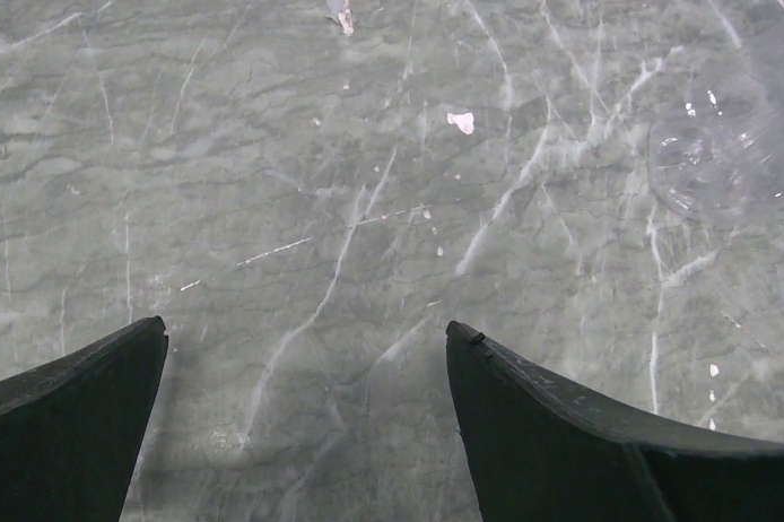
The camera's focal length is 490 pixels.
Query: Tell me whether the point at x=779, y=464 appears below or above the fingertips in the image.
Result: In the image, the point at x=779, y=464 is below the fingertips.
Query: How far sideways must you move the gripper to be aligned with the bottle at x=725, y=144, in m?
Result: Something like 0.185 m right.
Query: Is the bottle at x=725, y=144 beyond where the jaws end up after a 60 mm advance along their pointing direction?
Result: Yes
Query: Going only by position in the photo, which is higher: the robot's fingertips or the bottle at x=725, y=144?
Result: The bottle at x=725, y=144 is higher in the photo.
